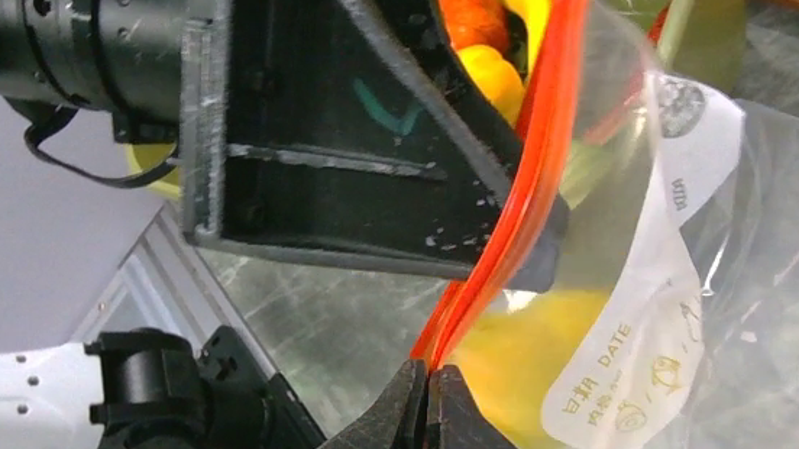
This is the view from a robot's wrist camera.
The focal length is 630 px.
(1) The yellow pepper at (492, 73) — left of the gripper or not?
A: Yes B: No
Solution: B
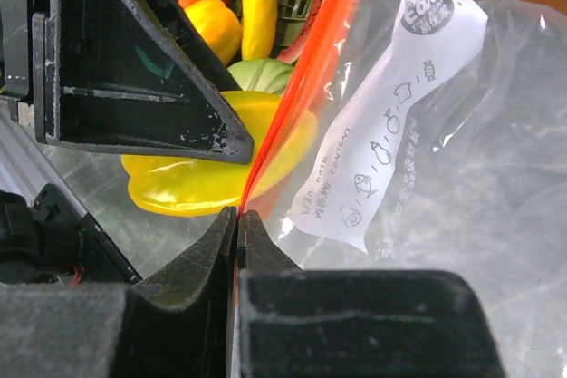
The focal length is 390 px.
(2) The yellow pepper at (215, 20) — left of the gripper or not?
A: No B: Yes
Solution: B
